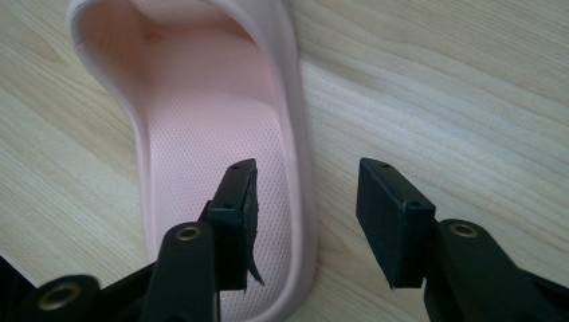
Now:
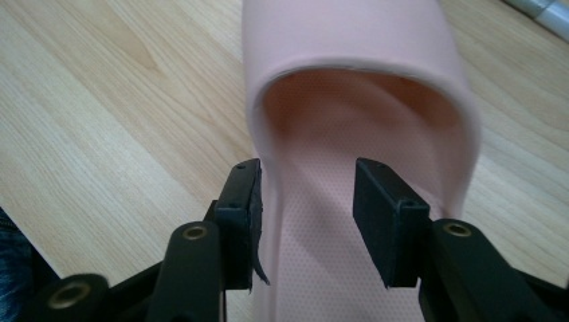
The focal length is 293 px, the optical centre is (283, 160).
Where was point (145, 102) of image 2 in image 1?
[53, 89]
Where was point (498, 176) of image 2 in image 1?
[350, 90]
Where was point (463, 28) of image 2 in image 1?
out of view
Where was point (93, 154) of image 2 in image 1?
[13, 140]
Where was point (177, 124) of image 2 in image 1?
[81, 101]
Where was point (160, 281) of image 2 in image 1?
on the gripper
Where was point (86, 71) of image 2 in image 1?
[0, 73]
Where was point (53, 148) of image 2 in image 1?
out of view
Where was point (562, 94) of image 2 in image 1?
[396, 13]
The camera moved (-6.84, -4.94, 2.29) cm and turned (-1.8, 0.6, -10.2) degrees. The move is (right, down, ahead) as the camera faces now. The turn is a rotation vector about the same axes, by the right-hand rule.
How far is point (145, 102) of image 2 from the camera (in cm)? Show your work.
In image 1: (53, 89)
Lens distortion: small
Corrected for the turn = (53, 89) rotated by (1.8, -0.6, 10.2) degrees = (63, 38)
Disparity in x = 63 − 145 = -82 px
Pixels from centre = 63 − 283 = -220 px
Depth = (focal length × move right − pixels from centre × move ahead) ÷ disparity = (293 × (-6.84) − (-220) × 2.29) ÷ (-82) = (-2004.12 − (-503.8)) ÷ (-82) = -1500.32 ÷ (-82) = 18.3 cm
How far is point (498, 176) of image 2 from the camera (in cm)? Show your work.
In image 1: (350, 90)
Lens distortion: small
Corrected for the turn = (350, 90) rotated by (1.8, -0.6, 10.2) degrees = (359, 93)
Disparity in x = 359 − 498 = -139 px
Pixels from centre = 359 − 283 = 76 px
Depth = (focal length × move right − pixels from centre × move ahead) ÷ disparity = (293 × (-6.84) − 76 × 2.29) ÷ (-139) = (-2004.12 − 174.04) ÷ (-139) = -2178.16 ÷ (-139) = 15.7 cm
